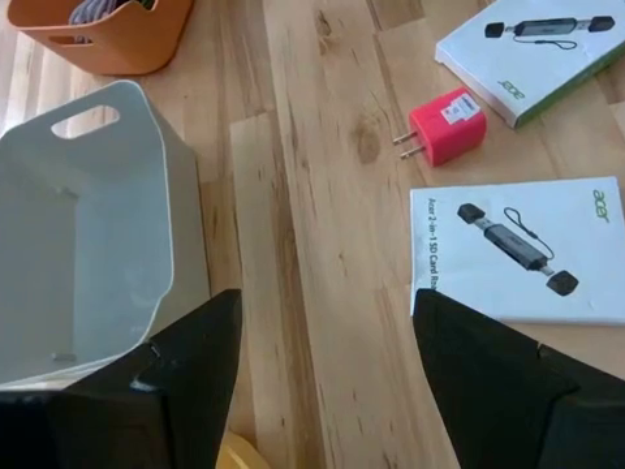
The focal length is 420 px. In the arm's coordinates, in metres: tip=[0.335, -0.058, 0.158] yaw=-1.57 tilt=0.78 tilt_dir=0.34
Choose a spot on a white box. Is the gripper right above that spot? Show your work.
White box: at (482, 272)
Going straight down, the gripper lands at: (404, 365)
Error right in the picture ≈ 0.052 m
Error up in the picture ≈ 0.050 m
Picture right, in the arm's axes = (cos(yaw), sin(yaw)) = (cos(-1.57), sin(-1.57)) = (0.001, -1.000)
Picture up, in the arm's axes = (-sin(yaw), cos(yaw)) = (1.000, 0.001)
Move = error right × picture right + error up × picture up = 0.052 × (0.001, -1.000) + 0.050 × (1.000, 0.001) = (0.050, -0.052) m
Target = tip + move = (0.335, -0.058) + (0.050, -0.052) = (0.385, -0.110) m
Length of the move = √(0.050² + (-0.052)²) = 0.072 m
Lined up (within 0.02 m)? 0.072 ≥ 0.02, so no
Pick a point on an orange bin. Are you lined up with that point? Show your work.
Orange bin: at (132, 38)
Going straight down, the gripper lands at: (404, 365)
Error right in the picture ≈ -0.201 m
Error up in the picture ≈ 0.277 m
Picture right, in the arm's axes = (cos(yaw), sin(yaw)) = (cos(-1.57), sin(-1.57)) = (0.001, -1.000)
Picture up, in the arm's axes = (-sin(yaw), cos(yaw)) = (1.000, 0.001)
Move = error right × picture right + error up × picture up = -0.201 × (0.001, -1.000) + 0.277 × (1.000, 0.001) = (0.277, 0.201) m
Target = tip + move = (0.335, -0.058) + (0.277, 0.201) = (0.612, 0.143) m
Length of the move = √(0.277² + 0.201²) = 0.342 m
Lined up (within 0.02 m)? 0.342 ≥ 0.02, so no
